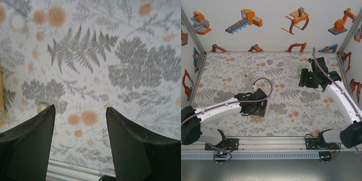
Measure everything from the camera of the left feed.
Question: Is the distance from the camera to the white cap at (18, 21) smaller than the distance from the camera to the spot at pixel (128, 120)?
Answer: No.

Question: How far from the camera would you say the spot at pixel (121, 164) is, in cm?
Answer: 9.3 centimeters.

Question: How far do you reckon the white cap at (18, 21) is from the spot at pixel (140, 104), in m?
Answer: 0.331 meters.

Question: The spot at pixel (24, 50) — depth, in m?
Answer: 0.344 meters.

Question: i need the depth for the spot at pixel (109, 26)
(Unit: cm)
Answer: 29.5 centimeters.

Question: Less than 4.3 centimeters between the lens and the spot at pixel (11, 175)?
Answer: No.

